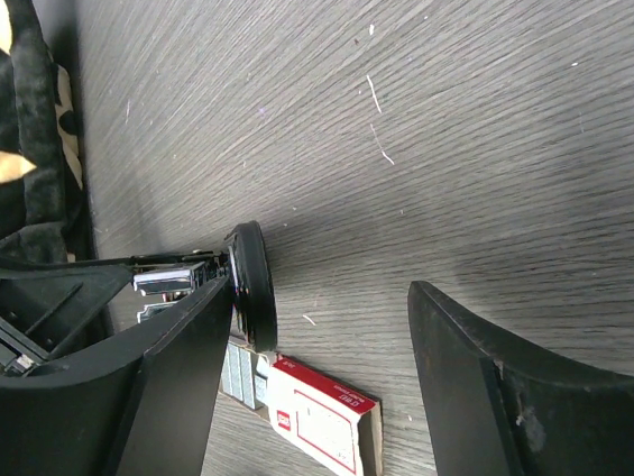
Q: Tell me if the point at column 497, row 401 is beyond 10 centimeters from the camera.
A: no
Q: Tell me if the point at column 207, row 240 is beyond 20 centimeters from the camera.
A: yes
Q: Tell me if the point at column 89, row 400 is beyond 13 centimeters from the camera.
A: no
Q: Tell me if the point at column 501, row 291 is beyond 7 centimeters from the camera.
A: yes
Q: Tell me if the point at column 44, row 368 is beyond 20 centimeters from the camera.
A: no
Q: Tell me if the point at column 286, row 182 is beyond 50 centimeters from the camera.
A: no
